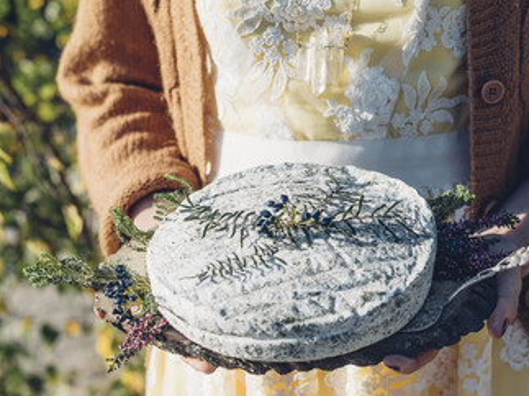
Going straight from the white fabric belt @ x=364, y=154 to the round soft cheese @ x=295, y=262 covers 19.6 centimetres.
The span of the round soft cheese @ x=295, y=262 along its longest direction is 23.2 centimetres.
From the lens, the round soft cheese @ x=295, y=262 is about 86.7 centimetres away.
